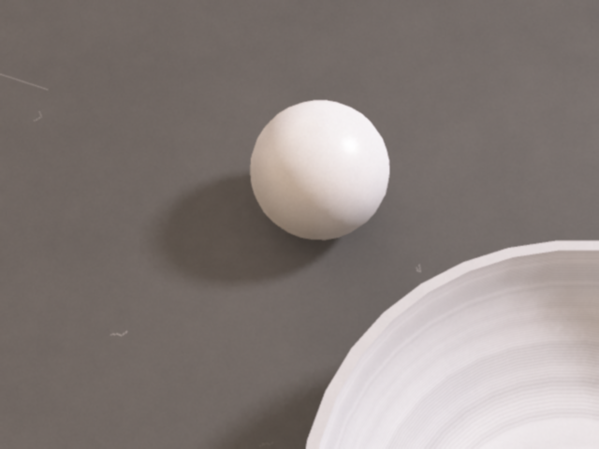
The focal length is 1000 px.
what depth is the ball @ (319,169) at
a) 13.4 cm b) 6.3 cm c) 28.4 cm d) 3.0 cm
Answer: c
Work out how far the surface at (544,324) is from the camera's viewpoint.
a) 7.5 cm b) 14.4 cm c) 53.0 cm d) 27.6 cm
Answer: d
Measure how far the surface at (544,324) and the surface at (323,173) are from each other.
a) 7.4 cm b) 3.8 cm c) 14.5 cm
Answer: a
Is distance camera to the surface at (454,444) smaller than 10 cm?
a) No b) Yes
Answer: a
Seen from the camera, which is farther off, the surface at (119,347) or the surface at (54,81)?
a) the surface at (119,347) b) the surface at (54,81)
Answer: b
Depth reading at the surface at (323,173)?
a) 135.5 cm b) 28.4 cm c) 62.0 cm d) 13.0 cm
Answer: b
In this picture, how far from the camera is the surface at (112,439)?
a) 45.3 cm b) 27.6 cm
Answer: b
